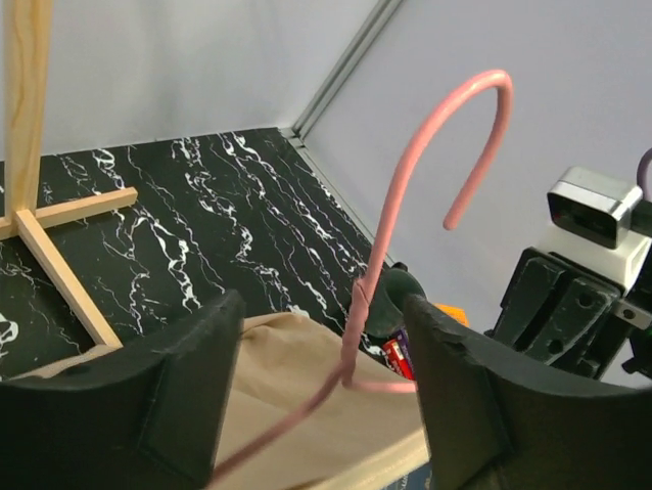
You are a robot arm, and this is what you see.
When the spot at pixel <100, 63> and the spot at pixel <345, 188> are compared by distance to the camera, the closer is the spot at pixel <100, 63>.
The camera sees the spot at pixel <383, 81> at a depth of 78 cm.
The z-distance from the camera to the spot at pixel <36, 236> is 40 cm.
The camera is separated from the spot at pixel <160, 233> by 54 cm.
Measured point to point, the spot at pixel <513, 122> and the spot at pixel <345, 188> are 37 cm apart.
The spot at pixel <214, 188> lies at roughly 64 cm from the camera.
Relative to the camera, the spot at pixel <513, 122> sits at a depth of 67 cm.
